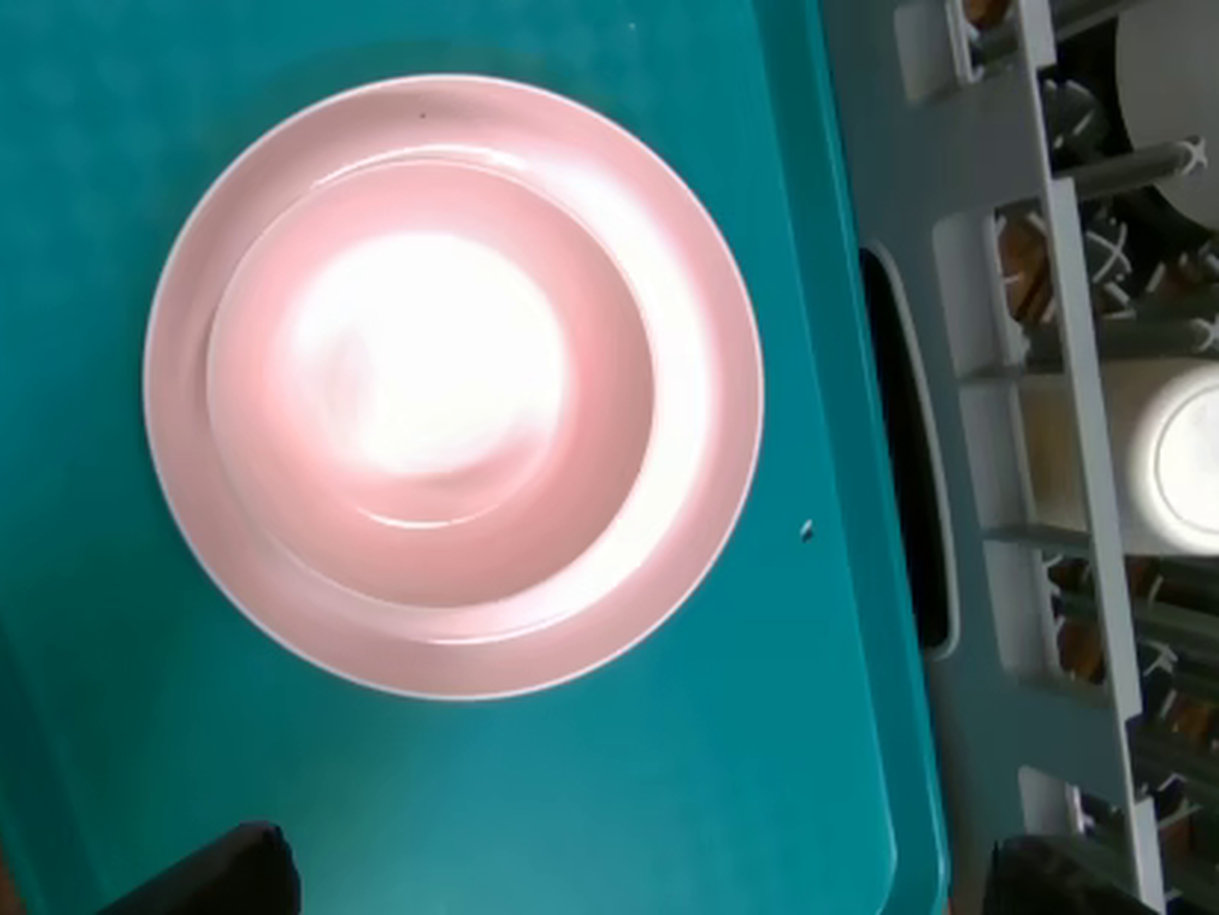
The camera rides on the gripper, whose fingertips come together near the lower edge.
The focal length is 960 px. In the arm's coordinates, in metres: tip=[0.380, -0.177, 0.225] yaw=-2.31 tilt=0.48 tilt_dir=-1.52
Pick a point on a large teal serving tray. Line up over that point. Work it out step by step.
Large teal serving tray: at (618, 854)
Going straight down, the gripper lands at: (403, 560)
Gap right in the picture ~ 0.075 m
Gap up in the picture ~ -0.114 m
Picture right, in the arm's axes = (cos(yaw), sin(yaw)) = (cos(-2.31), sin(-2.31)) = (-0.674, -0.739)
Picture up, in the arm's axes = (-sin(yaw), cos(yaw)) = (0.739, -0.674)
Move = gap right * picture right + gap up * picture up = 0.075 * (-0.674, -0.739) + (-0.114) * (0.739, -0.674) = (-0.135, 0.021) m
Target = tip + move = (0.380, -0.177) + (-0.135, 0.021) = (0.245, -0.156) m
Length of the move = sqrt((-0.135)**2 + 0.021**2) = 0.137 m
Lined up before the move (within 0.02 m)? 0.137 >= 0.02, so no
